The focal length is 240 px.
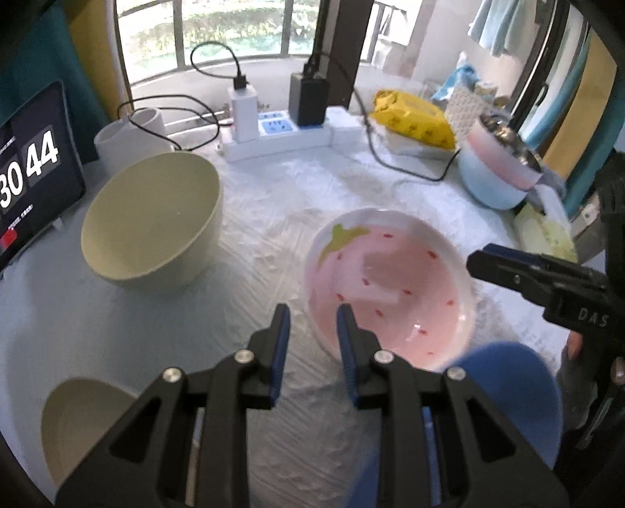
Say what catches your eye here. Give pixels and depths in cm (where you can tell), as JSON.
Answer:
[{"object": "cream plate", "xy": [82, 422]}, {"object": "blue plate", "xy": [508, 391]}, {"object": "pink strawberry-pattern bowl", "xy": [391, 289], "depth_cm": 18.6}, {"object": "white cup", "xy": [129, 141], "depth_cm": 18.4}, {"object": "cream bowl", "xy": [152, 219], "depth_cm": 18.5}]

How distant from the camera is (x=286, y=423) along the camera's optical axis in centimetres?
13.2

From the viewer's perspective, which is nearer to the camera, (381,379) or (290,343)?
(381,379)

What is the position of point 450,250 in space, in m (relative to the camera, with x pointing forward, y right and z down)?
(0.153, 0.102, -0.001)

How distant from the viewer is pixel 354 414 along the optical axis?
5.46 inches

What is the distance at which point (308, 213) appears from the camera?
0.744 feet

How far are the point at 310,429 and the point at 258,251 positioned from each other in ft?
0.477

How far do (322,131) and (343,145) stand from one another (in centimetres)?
3.8

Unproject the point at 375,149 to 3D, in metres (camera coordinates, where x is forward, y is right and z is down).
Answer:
(0.301, 0.091, -0.141)

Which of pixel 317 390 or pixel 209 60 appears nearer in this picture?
pixel 317 390

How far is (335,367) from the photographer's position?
15.6 cm

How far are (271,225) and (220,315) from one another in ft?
0.302

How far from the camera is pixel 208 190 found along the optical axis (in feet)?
0.560

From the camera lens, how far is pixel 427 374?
0.071 meters

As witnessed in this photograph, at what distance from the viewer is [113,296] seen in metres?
0.155

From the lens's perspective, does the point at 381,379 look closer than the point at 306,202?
Yes

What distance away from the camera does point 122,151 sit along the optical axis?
18.6cm

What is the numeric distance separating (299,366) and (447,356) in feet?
0.325
